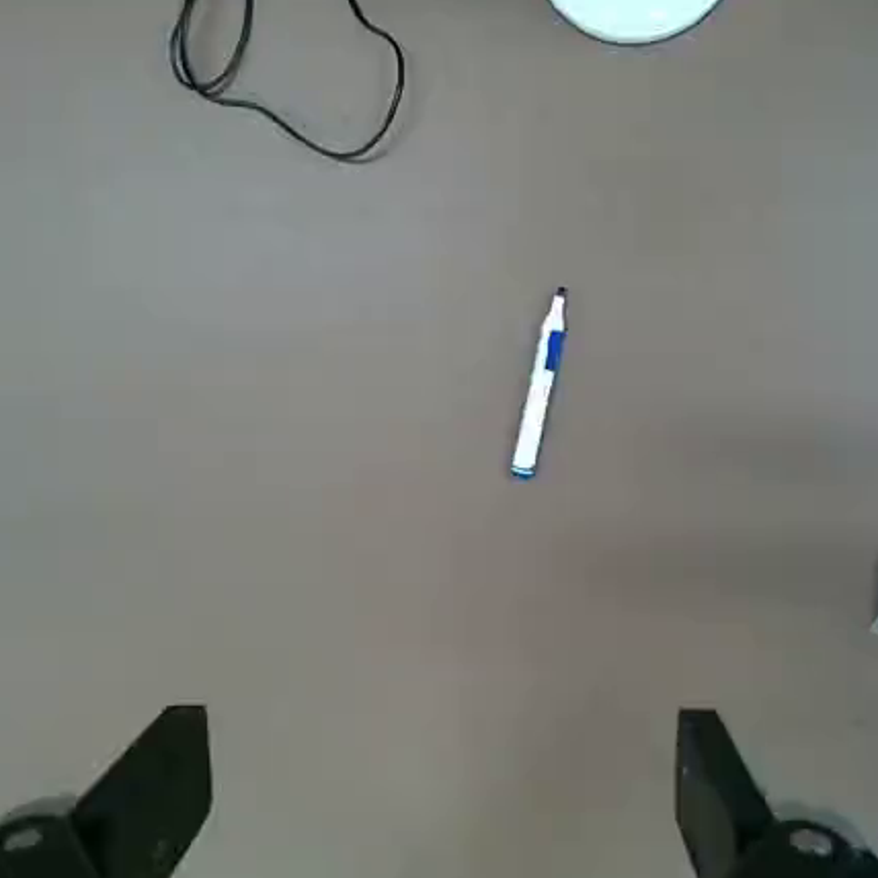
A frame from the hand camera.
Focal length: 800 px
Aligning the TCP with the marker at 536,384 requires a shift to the right.
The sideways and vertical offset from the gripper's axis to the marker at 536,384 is 3.4 cm right and 5.4 cm up.
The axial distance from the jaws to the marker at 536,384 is 41.5 cm.
